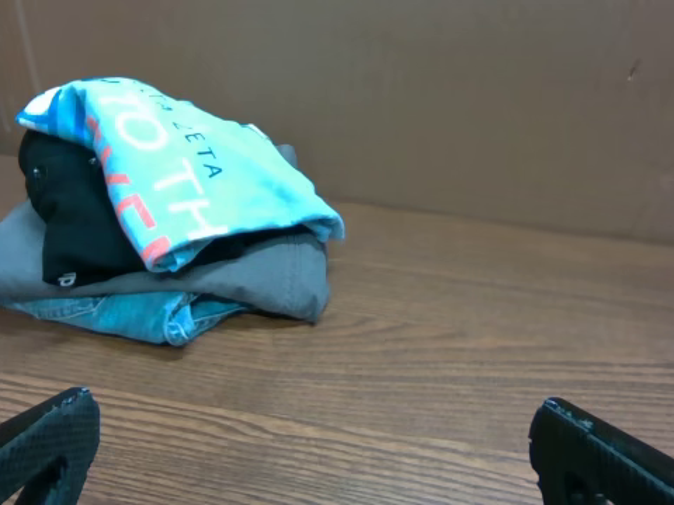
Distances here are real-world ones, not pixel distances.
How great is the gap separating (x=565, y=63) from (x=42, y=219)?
533mm

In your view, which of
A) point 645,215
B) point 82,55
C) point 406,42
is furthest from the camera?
point 645,215

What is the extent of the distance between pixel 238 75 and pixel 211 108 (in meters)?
0.058

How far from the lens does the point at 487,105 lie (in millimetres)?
540

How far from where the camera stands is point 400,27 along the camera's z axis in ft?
1.645

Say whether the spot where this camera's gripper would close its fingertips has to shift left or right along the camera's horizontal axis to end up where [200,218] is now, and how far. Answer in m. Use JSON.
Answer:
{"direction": "left", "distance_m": 0.092}

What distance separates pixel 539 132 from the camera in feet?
1.812

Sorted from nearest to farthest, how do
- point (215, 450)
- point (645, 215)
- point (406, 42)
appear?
point (215, 450) → point (406, 42) → point (645, 215)

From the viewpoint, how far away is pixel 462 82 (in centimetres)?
52.7

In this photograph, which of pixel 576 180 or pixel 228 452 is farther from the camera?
pixel 576 180

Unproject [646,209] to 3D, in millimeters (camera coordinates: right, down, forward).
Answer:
(398, -55, 598)

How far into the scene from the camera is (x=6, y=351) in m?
0.320

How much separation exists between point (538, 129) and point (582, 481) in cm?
54.2

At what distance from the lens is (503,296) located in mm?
462

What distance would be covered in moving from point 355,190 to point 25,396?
0.439m

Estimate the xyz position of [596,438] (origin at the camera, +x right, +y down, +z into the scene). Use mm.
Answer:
(43, 31, 77)

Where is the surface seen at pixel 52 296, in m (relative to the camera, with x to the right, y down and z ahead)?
(-0.208, 0.032, 0.324)

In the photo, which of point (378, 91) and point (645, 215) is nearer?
point (378, 91)

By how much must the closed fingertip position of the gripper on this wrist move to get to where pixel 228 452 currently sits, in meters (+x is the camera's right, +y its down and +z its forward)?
(-0.062, 0.087, 0.178)

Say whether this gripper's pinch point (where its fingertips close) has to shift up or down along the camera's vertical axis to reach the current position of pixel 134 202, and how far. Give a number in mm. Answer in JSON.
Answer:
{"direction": "up", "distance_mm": 68}

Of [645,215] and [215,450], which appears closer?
[215,450]

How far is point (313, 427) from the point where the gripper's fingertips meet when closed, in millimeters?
218

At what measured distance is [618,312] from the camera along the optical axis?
1.513ft

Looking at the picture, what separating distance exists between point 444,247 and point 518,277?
0.287 feet

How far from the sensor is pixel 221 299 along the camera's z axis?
0.362m

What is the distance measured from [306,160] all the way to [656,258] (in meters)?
0.457

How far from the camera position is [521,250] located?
559mm
